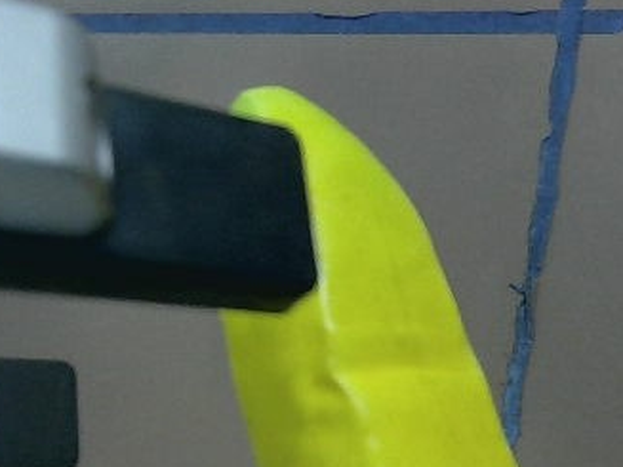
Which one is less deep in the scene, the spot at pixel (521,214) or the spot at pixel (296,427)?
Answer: The spot at pixel (296,427)
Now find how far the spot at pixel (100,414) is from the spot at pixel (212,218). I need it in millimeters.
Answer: About 321 mm
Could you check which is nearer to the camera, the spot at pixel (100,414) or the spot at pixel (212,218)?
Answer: The spot at pixel (212,218)
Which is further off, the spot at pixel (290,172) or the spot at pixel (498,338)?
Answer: The spot at pixel (498,338)
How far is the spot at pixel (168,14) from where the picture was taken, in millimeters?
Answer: About 436 mm
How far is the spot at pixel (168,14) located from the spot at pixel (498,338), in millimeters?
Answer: About 224 mm
